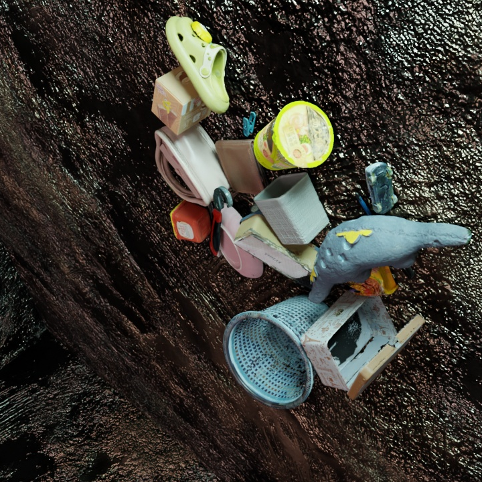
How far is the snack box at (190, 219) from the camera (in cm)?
150.7
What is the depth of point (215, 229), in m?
1.503
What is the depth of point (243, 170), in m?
1.245
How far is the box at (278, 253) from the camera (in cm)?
125.7
